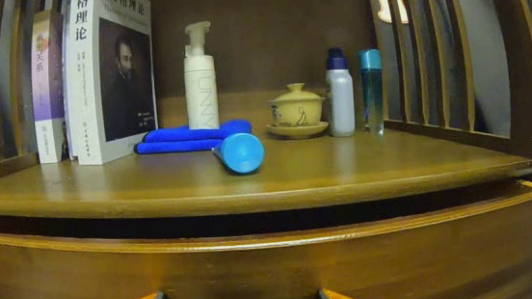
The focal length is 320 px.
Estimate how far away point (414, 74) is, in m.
0.369
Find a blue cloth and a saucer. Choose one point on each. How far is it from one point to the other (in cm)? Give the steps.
Blue cloth: at (178, 135), depth: about 38.5 cm
Saucer: at (307, 130), depth: about 39.9 cm
Difference across the image: about 16.4 cm
Depth difference = 39.9 - 38.5 = 1.4 cm
Straight-line distance = sqrt(difference across the image^2 + depth difference^2) = sqrt(16.4^2 + 1.4^2) = 16.5 cm
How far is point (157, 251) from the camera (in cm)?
13.6
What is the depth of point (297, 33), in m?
0.494
